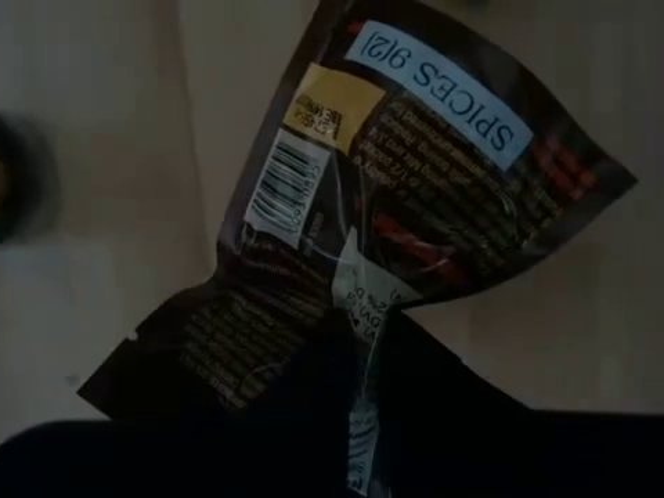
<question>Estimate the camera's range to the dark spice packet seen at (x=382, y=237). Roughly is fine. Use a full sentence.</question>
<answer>In this image, the depth of the dark spice packet seen at (x=382, y=237) is roughly 9 centimetres.</answer>
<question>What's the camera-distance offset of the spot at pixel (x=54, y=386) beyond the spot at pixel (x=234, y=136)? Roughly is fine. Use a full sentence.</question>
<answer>The camera's distance to the spot at pixel (x=54, y=386) is greater than its distance to the spot at pixel (x=234, y=136) by 3 centimetres.</answer>
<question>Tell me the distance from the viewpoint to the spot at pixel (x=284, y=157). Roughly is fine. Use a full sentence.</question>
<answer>Along the camera's viewing axis, the spot at pixel (x=284, y=157) is 10 centimetres out.</answer>
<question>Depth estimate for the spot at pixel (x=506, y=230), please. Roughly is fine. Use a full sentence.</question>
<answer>Judging by eye, the spot at pixel (x=506, y=230) is 9 centimetres from the camera.</answer>
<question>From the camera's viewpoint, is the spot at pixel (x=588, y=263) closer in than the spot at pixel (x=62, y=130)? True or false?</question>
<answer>true</answer>
